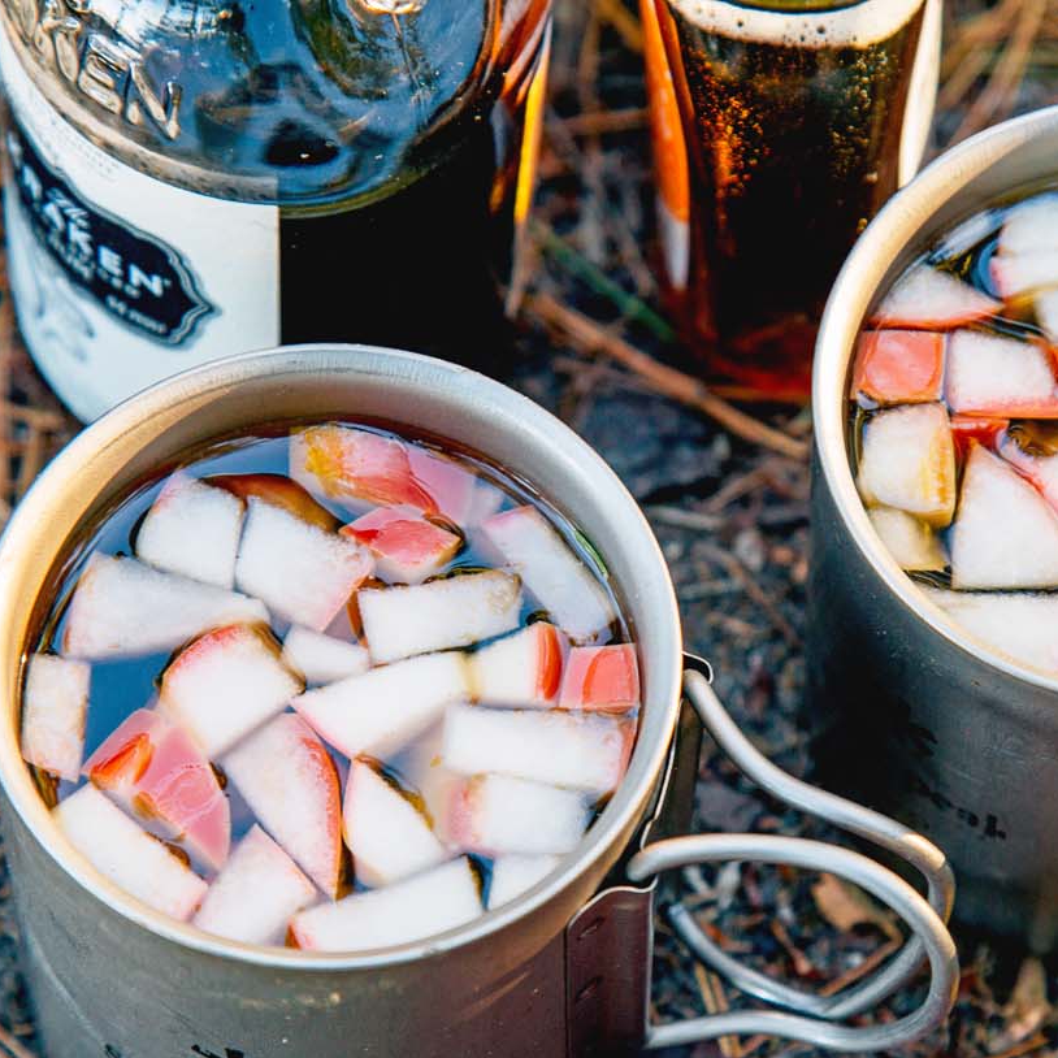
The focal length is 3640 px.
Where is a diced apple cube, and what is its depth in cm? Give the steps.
Position in the image: (143, 610)
Edges: (66, 614), (264, 606)
Apparent span = √((264 - 66)² + (614 - 606)²) = 198 px
Real span ≈ 2.6 cm
Depth = focal length · real span / apparent span = 3640 · 2.6 / 198 = 47.8 cm
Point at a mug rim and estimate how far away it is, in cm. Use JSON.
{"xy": [203, 391], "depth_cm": 47.2}
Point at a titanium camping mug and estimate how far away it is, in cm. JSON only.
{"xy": [426, 1011], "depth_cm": 44.2}
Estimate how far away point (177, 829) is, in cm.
46.0
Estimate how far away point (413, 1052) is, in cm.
45.0
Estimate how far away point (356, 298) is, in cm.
50.8
